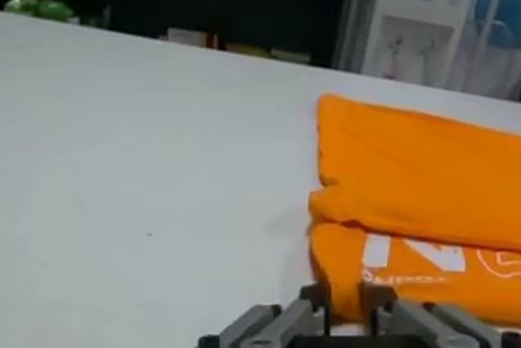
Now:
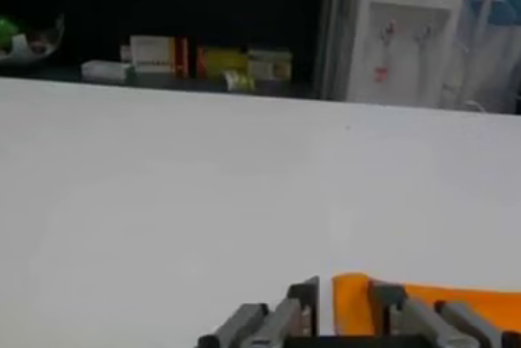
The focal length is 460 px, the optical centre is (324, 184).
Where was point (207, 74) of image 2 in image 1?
hidden
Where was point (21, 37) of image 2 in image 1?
[75, 19]
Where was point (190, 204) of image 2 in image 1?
[237, 103]
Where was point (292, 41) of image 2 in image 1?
[312, 43]
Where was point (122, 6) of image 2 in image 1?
[163, 1]
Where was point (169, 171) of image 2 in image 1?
[223, 86]
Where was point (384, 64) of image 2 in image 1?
[392, 71]
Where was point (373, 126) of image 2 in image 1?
[363, 83]
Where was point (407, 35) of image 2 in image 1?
[413, 47]
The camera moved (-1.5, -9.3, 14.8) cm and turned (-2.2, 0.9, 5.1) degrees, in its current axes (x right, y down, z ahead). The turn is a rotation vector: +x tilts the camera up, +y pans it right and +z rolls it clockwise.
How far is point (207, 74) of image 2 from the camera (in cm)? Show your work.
Same point in image 1: hidden, so can't triangulate
Depth by eye ~ 147.6 cm
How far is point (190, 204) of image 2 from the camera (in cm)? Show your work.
Same point in image 1: (237, 103)
Lens distortion: small
With the camera's turn undone = (237, 103) rotated by (2.2, -0.9, -5.1) degrees = (221, 93)
Shift in y = 93 - 204 = -111 px
Pixels from centre = 93 - 184 = -91 px
Depth = (focal length * move down - pixels from centre * move ahead) / shift = (460 * (-9.3) - (-91) * 14.8) / (-111) = (-4278 - (-1346.8)) / (-111) = -2931.2 / (-111) = 26.4 cm
